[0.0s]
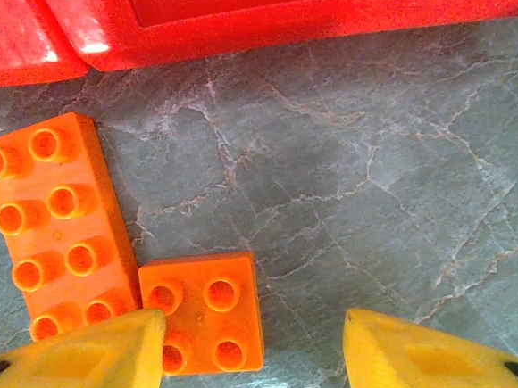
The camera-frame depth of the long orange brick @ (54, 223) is 98mm.
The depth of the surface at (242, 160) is 102mm.
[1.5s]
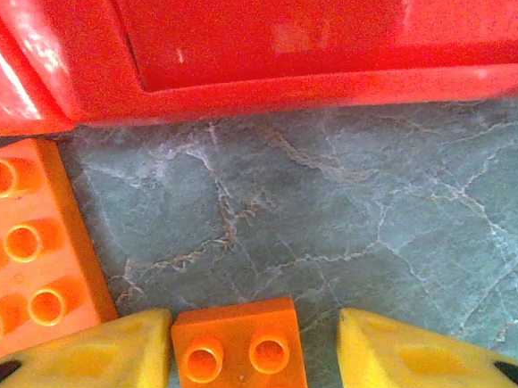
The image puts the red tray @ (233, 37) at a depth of 52mm.
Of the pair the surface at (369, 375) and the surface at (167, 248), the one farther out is the surface at (167, 248).
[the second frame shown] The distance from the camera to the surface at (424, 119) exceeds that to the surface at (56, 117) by 31mm.
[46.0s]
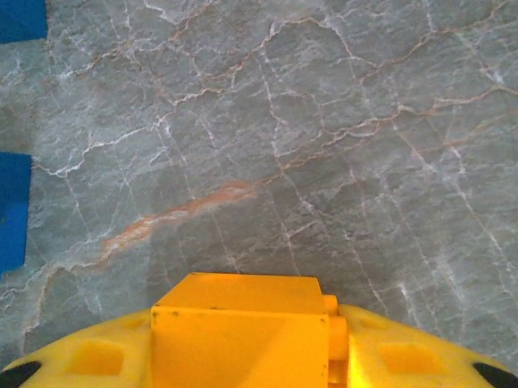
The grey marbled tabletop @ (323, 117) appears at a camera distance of 102mm.
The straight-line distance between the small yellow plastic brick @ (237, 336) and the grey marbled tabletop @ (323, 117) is 64mm.
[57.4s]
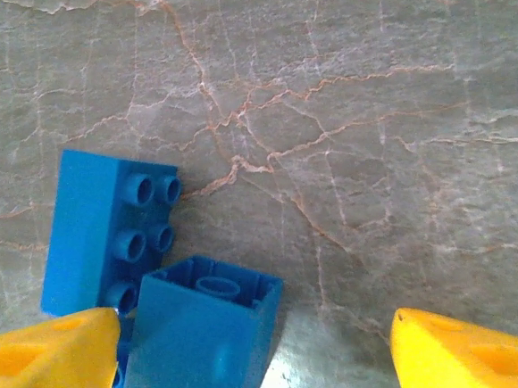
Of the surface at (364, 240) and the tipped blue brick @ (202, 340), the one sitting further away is the surface at (364, 240).
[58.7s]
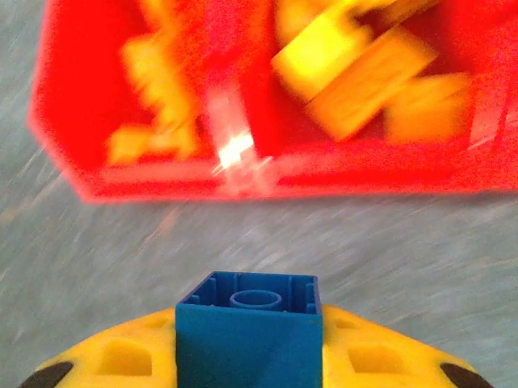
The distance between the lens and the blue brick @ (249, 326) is 69mm.
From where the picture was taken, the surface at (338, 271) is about 207mm away.
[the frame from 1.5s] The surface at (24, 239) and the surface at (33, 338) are 25mm apart.
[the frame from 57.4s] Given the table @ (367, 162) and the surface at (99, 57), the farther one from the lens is the surface at (99, 57).
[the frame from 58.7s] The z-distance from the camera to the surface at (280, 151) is 182mm.
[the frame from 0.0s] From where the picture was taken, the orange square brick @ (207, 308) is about 97mm away.
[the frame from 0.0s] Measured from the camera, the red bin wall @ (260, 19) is 67mm away.
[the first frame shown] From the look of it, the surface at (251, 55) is 101mm from the camera.
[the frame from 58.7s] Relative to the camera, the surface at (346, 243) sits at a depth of 208mm.
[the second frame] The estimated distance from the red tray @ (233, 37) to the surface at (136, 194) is 56mm.
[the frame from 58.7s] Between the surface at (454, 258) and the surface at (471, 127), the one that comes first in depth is the surface at (471, 127).
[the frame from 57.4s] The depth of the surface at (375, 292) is 104mm.
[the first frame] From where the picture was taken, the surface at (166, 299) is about 98mm away.
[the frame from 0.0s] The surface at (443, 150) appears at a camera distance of 98mm.
